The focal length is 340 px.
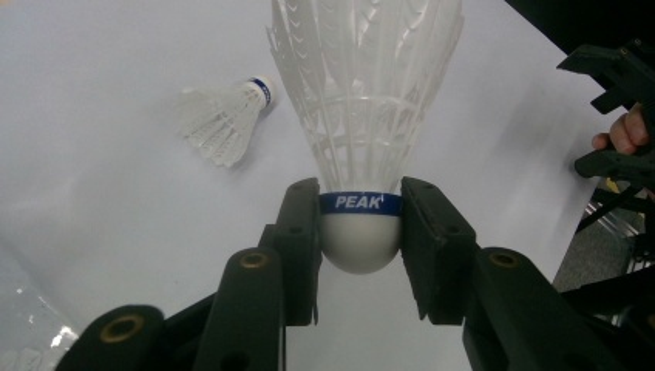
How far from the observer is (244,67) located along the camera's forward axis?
0.30 meters

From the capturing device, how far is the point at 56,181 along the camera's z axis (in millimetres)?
233

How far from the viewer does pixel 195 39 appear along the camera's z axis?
295mm

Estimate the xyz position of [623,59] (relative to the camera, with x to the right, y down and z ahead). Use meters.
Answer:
(0.246, -0.105, 0.278)

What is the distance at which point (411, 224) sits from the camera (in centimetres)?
8.6

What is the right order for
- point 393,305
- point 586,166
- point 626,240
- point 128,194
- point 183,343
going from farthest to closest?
point 626,240 > point 586,166 > point 393,305 > point 128,194 > point 183,343

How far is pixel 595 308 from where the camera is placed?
0.54 metres

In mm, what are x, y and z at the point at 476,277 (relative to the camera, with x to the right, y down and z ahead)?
(31, 19, 69)

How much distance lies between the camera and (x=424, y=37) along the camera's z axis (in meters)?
0.07

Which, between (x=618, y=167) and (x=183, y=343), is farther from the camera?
(x=618, y=167)

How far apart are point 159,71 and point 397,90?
26.4 cm

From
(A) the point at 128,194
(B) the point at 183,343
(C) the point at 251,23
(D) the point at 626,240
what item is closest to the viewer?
(B) the point at 183,343

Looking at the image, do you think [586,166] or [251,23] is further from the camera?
[586,166]

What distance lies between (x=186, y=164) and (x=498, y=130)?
0.31m

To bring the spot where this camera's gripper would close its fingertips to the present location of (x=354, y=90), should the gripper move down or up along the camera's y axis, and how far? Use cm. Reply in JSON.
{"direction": "up", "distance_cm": 2.9}

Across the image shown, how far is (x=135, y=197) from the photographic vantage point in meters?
0.24

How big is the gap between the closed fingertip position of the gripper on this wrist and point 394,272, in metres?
0.18

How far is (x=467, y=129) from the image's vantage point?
348 millimetres

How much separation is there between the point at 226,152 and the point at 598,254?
1510mm

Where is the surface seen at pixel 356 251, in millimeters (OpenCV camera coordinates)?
(7, 17, 88)

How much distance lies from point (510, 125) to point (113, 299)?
39.7 centimetres

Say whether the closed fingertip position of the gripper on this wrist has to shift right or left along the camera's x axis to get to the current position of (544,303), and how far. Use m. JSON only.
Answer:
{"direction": "right", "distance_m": 0.028}

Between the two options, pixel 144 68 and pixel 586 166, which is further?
pixel 586 166

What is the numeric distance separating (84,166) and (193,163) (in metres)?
0.07

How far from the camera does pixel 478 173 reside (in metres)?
0.33

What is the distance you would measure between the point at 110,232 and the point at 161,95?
0.12m

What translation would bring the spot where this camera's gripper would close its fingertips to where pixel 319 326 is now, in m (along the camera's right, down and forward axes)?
(-0.016, 0.099, 0.138)
